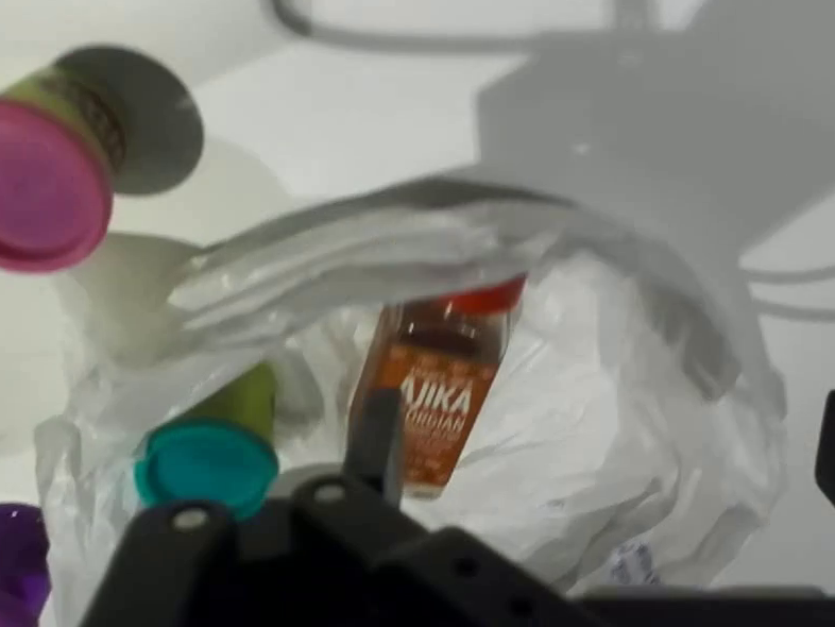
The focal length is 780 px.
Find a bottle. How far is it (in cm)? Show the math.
Pixel: (438, 344)
Endpoints: (368, 354), (486, 393)
Size in the image = √((486 − 368)² + (393 − 354)²) = 124 px
Actual size ≈ 4.6 cm
Depth = focal length × actual size ÷ size in the image = 780 × 4.6 ÷ 124 = 28.9 cm
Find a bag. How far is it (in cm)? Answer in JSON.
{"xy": [617, 483], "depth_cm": 37.2}
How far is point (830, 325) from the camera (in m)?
0.34
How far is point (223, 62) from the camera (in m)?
0.26
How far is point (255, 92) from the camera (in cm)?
26.3
